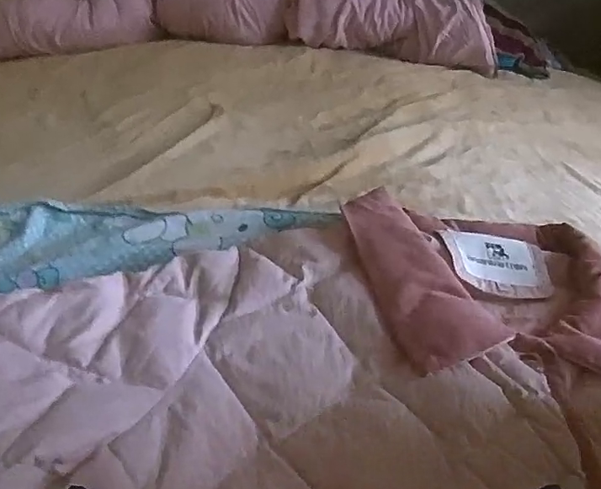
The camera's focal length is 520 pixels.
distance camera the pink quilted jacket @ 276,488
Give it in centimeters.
Around 21.6 cm
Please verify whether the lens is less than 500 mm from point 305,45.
No
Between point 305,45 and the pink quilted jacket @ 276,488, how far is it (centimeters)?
Around 110.7 cm
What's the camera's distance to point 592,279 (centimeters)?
Around 35.5 cm
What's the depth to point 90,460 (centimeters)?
Around 20.5 cm
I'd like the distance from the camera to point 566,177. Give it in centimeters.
Around 65.8 cm
